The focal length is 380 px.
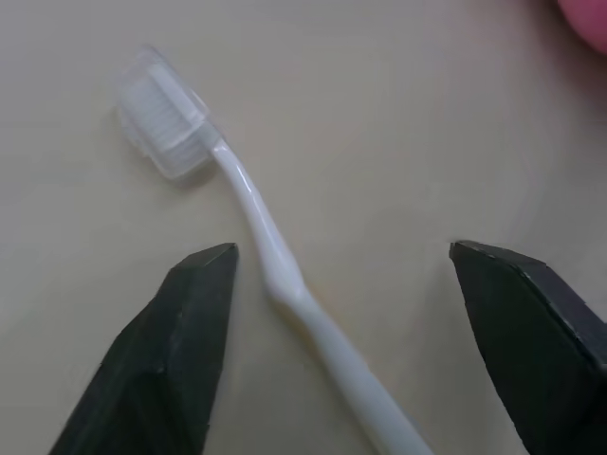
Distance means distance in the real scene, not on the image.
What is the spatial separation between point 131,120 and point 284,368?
0.086m

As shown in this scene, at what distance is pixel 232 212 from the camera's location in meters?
0.115

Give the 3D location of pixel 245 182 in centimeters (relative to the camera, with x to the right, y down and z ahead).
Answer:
(-1.7, -1.4, 11.1)

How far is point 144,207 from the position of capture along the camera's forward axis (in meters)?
0.115

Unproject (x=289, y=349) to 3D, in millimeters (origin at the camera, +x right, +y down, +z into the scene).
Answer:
(-4, 33, 101)

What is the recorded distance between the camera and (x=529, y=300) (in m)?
0.066

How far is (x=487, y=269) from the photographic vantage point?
81 millimetres

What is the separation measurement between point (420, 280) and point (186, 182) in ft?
0.256

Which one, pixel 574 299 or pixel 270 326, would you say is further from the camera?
pixel 270 326

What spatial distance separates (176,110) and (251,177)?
0.099ft

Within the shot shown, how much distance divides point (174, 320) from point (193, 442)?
0.071ft

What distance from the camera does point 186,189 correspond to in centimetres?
11.7

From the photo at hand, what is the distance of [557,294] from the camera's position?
0.212 feet

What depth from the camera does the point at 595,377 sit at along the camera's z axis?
54 millimetres

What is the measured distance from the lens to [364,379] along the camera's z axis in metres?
0.095

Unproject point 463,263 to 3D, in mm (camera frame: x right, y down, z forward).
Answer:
(40, 9, 93)

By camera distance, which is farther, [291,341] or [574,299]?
[291,341]

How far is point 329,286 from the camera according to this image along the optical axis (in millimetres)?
109

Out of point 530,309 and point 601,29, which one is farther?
point 601,29

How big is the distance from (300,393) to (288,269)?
33 millimetres

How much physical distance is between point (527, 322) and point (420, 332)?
4.1 cm
